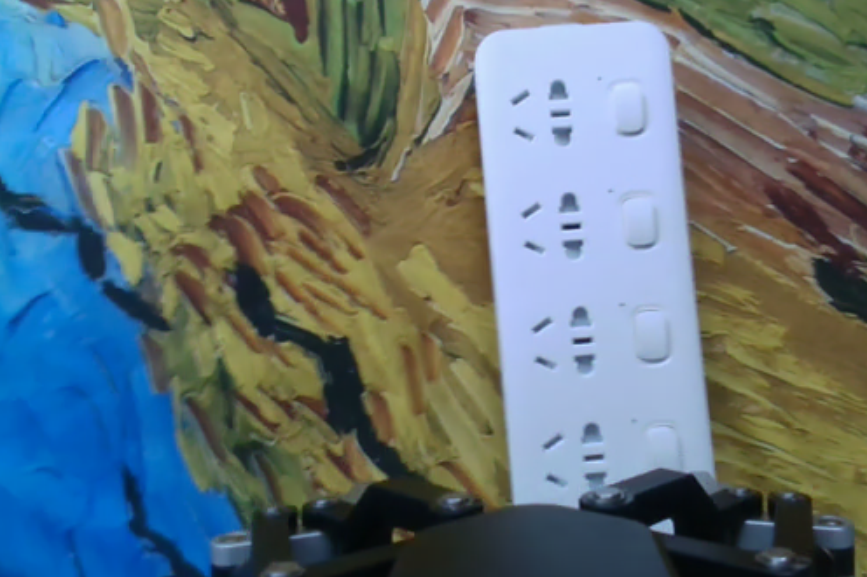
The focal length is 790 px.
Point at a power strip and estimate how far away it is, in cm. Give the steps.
Position in the image: (603, 389)
Edges: (494, 271), (689, 254)
Span in the image = sqrt((689 - 494)^2 + (271 - 254)^2) = 196 px
True span ≈ 7.1 cm
Depth = focal length * true span / span in the image = 790 * 7.1 / 196 = 28.6 cm
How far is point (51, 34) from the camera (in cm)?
30.6
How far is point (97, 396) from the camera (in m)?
0.301
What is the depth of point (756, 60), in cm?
32.5
